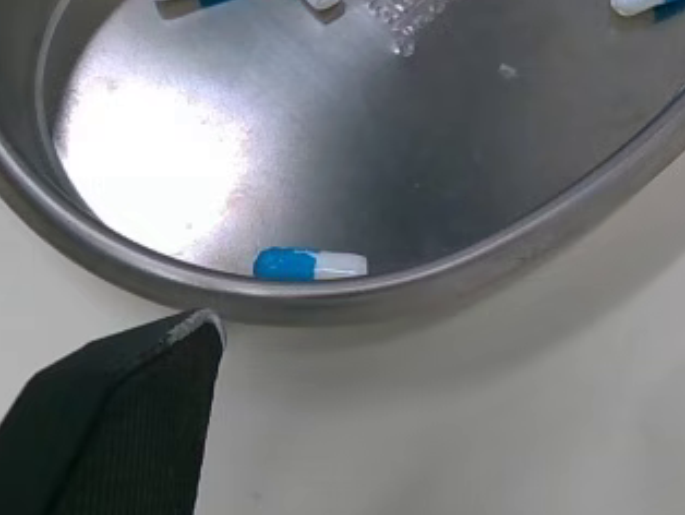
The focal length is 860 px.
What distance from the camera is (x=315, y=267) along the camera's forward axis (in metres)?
0.146

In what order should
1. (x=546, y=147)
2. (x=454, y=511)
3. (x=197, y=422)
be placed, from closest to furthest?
(x=197, y=422) → (x=454, y=511) → (x=546, y=147)

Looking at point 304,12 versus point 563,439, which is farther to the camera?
point 304,12

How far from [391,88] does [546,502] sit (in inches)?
3.23

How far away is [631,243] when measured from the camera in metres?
0.150

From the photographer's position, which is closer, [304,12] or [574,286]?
[574,286]

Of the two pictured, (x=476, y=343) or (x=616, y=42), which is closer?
(x=476, y=343)

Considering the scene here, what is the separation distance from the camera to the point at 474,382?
0.471 ft

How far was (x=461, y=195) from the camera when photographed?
0.509 ft

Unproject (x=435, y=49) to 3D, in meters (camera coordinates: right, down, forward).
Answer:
(0.019, -0.041, 0.168)

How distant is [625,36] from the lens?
167 millimetres

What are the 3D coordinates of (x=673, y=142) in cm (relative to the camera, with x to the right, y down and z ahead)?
(5.3, -1.8, 13.0)

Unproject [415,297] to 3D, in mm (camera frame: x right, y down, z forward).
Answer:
(11, 6, 127)

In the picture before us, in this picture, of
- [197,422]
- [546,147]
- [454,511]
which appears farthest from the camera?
[546,147]

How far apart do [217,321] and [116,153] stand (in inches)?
2.67

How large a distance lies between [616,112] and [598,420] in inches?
2.36

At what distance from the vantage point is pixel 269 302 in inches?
4.92

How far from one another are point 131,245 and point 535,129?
0.077m

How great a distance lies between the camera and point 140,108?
0.163 m

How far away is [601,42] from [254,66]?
0.069 metres

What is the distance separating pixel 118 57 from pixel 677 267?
0.363 ft

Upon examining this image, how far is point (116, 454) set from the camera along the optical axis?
0.073 metres

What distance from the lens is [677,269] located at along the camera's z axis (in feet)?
0.485
